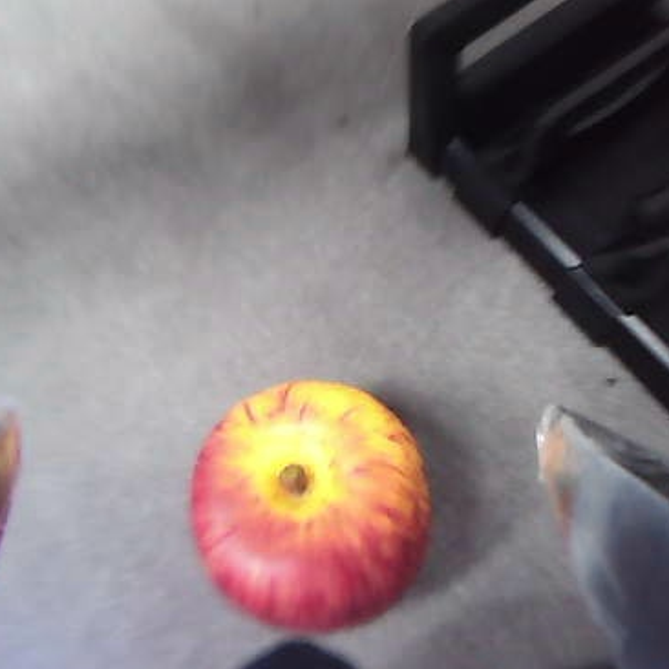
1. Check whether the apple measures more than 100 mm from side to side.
nope
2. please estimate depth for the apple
221 mm
